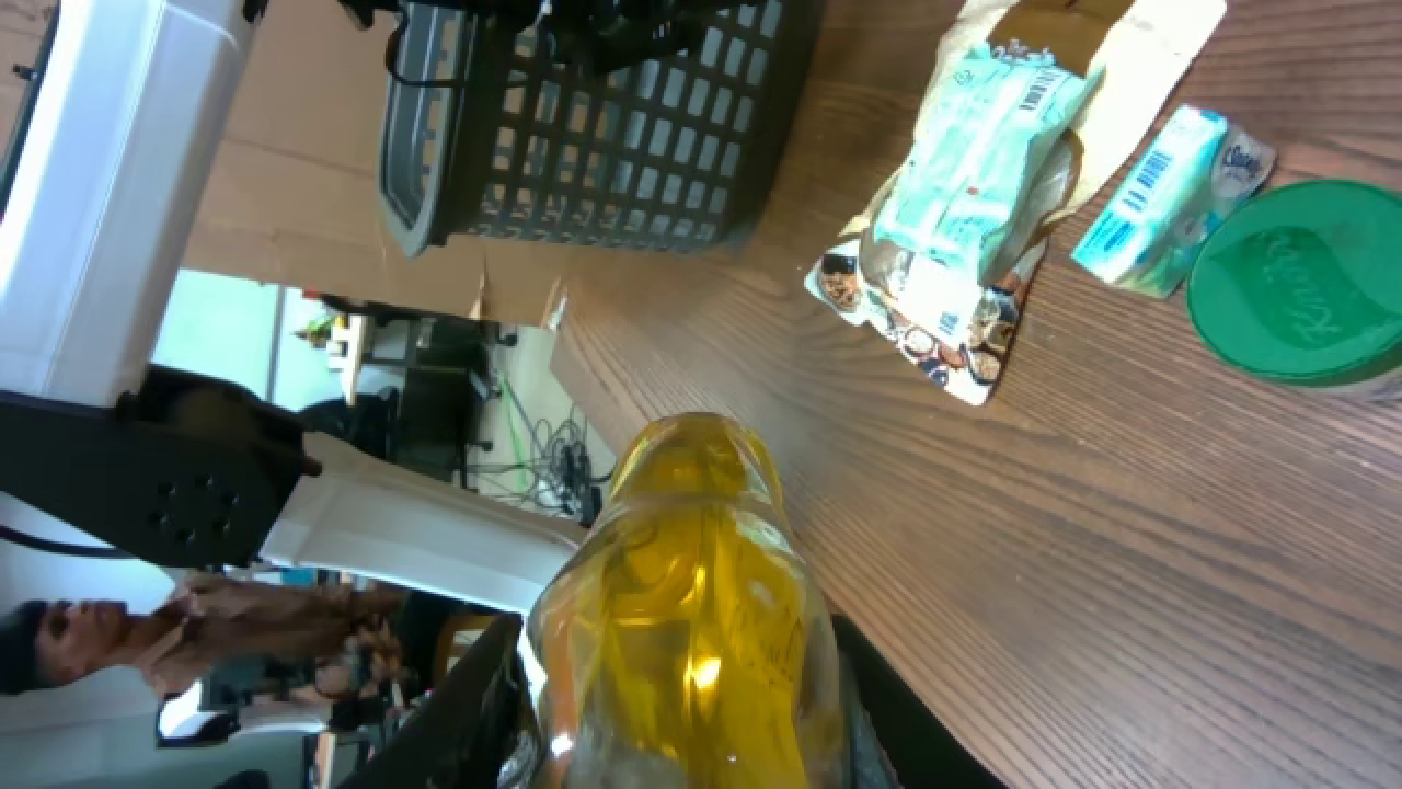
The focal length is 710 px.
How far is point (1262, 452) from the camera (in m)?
0.299
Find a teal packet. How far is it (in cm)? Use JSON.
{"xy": [1205, 167], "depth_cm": 28.6}
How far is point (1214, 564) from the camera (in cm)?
31.1
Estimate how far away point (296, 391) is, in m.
4.401
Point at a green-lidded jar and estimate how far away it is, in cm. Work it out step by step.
Pixel: (1297, 275)
Opposite edges: (1294, 187), (1294, 384)
Size in the image = 384 - 187 = 197 px
Actual size: about 6.5 cm
Depth = focal length * actual size / size in the image = 710 * 6.5 / 197 = 23.4 cm
